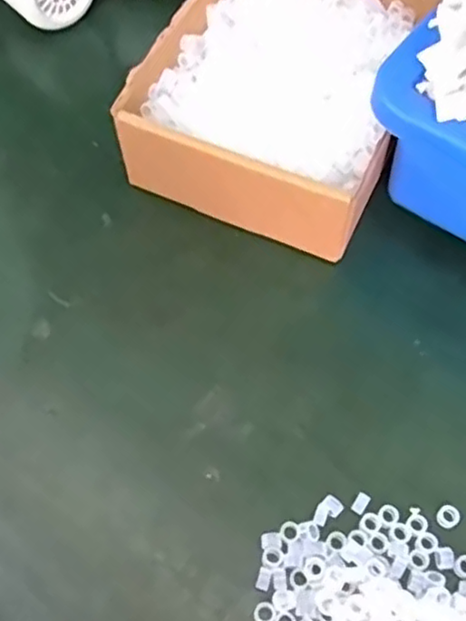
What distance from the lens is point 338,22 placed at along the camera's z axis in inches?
15.58

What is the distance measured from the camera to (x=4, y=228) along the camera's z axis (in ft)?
1.19

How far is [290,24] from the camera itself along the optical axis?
398 mm

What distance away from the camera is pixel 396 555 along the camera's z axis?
0.28 m

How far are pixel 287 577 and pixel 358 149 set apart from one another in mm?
213

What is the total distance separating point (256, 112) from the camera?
36.7 centimetres

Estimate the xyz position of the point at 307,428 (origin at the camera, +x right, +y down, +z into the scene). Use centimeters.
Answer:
(3.5, 5.5, 30.9)

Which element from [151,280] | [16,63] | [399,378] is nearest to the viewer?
[399,378]

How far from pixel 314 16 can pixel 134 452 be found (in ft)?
0.90

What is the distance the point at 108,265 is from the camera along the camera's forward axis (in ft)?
1.18

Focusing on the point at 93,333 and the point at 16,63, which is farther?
the point at 16,63

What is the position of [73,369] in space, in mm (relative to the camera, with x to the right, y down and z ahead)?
(-78, 29, 327)

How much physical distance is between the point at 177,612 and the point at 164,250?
7.26 inches

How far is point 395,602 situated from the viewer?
0.857ft

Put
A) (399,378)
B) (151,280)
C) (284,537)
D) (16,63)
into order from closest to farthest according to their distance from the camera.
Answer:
(284,537), (399,378), (151,280), (16,63)

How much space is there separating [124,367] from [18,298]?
0.225 ft

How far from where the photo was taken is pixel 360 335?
0.34 m

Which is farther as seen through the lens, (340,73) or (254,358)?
(340,73)

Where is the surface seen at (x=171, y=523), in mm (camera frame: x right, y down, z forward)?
(-26, 92, 287)

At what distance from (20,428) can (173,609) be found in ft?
0.35

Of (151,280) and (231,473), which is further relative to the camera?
(151,280)

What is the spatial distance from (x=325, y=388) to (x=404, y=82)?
0.478 feet

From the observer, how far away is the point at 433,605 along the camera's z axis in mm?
262
